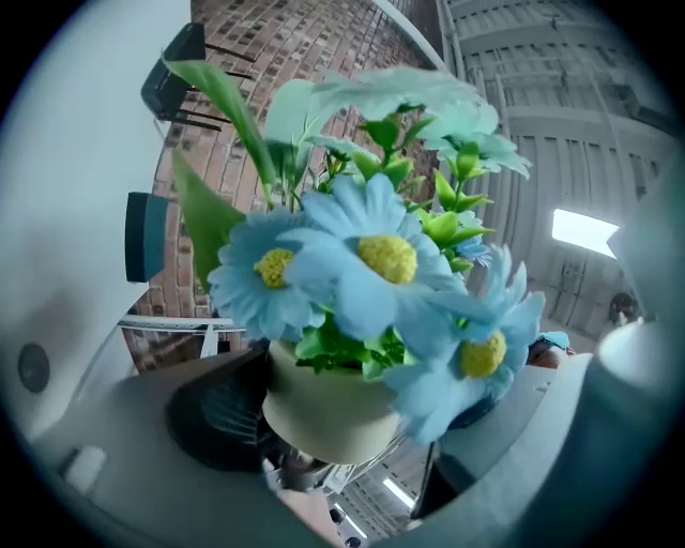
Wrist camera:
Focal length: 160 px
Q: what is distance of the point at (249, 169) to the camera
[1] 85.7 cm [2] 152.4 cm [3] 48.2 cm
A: 3
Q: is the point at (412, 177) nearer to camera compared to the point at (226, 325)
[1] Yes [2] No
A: 2
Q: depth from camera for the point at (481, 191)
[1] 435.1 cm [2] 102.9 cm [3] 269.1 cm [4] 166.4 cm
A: 2
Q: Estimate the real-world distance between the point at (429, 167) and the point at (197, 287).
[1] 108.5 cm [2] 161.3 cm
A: 2
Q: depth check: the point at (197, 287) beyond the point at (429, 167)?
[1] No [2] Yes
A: 1
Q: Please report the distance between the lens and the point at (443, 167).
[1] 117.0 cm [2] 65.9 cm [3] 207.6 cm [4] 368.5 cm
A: 1
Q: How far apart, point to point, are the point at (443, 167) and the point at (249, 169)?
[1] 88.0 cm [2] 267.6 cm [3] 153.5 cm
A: 3
